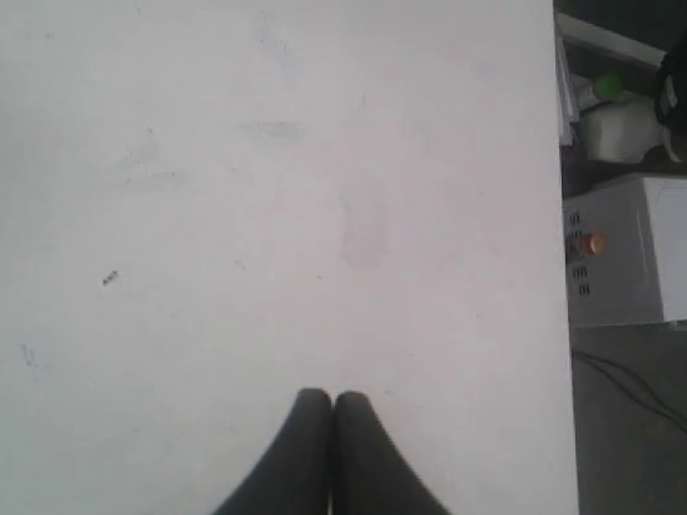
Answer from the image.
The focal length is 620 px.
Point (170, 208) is 0.0 cm above the table.
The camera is 27.4 cm above the table.
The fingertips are 16.3 cm off the table.
